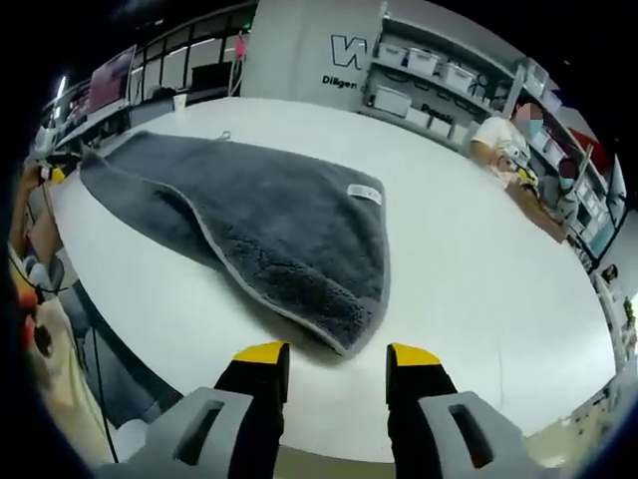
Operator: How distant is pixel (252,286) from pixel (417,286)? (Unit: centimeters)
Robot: 15.3 centimeters.
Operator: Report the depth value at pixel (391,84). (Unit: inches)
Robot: 75.3 inches.
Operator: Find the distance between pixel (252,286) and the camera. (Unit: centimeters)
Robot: 14.5 centimeters.
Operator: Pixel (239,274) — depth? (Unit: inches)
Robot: 5.7 inches.
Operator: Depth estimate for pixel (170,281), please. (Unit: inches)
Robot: 5.6 inches.
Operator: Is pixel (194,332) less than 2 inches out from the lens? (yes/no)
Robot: No.
